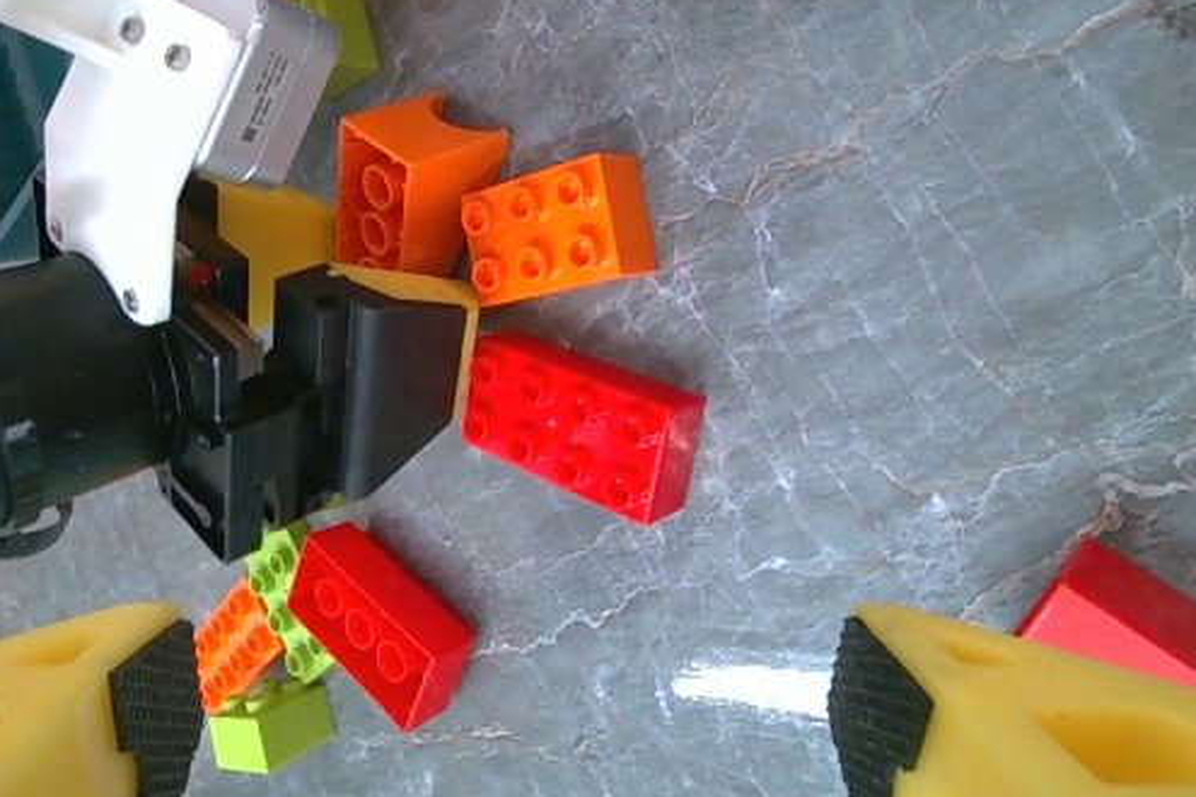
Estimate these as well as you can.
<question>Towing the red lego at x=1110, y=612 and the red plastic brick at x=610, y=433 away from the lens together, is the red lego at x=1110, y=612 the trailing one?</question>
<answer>yes</answer>
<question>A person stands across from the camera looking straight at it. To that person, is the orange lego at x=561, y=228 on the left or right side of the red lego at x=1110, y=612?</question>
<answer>right</answer>
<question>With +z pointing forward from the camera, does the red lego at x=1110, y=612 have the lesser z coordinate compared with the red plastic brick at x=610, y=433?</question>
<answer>yes</answer>
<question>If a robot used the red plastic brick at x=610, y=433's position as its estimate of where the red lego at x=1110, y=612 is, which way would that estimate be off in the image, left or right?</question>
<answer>left</answer>
